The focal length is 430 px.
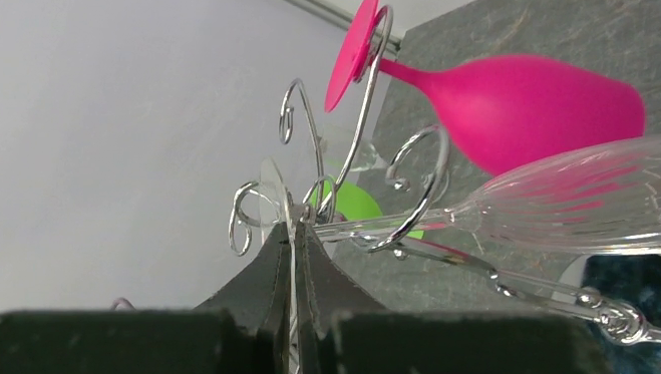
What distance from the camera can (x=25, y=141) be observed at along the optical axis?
2.416ft

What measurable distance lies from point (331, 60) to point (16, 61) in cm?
61.4

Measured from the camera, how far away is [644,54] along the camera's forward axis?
46.5 centimetres

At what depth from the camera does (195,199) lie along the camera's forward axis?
2.851 ft

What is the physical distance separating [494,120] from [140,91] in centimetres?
74.3

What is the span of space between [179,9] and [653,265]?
2.737 ft

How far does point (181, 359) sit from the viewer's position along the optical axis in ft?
0.102

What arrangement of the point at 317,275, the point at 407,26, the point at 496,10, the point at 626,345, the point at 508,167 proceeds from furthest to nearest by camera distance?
the point at 407,26
the point at 496,10
the point at 626,345
the point at 508,167
the point at 317,275

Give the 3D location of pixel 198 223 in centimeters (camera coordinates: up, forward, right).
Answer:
(-7.4, 87.5, -27.4)

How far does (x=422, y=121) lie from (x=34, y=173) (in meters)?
0.709

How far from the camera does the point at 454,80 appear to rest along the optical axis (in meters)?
0.258

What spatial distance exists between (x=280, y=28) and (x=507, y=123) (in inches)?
30.14

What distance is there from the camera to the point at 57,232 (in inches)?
30.24

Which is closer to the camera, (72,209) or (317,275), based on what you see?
(317,275)

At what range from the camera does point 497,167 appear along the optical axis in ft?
0.840

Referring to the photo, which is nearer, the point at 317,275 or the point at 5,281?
the point at 317,275

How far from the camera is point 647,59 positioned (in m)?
0.460

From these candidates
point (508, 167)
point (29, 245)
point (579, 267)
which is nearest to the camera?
point (508, 167)

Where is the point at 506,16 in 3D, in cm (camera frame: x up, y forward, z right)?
(25.9, 67.3, 26.5)

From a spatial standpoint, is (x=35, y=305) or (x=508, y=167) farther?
(x=35, y=305)

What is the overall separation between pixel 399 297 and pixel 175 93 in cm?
56.9

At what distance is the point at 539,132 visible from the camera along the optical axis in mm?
242

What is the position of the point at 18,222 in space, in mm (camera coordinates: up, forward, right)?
(-64, 741, -566)
